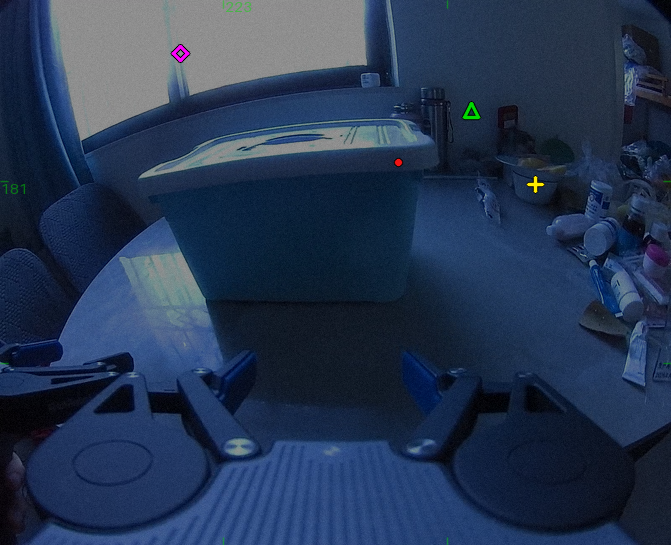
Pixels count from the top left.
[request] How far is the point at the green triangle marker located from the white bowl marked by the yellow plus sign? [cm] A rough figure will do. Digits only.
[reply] 33
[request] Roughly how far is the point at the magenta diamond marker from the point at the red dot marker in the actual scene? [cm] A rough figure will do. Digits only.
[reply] 106
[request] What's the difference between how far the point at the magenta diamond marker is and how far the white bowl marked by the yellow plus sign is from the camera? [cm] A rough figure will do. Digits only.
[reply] 25
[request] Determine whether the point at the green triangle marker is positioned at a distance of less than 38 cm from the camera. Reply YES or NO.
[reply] NO
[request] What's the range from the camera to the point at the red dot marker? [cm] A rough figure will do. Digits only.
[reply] 24
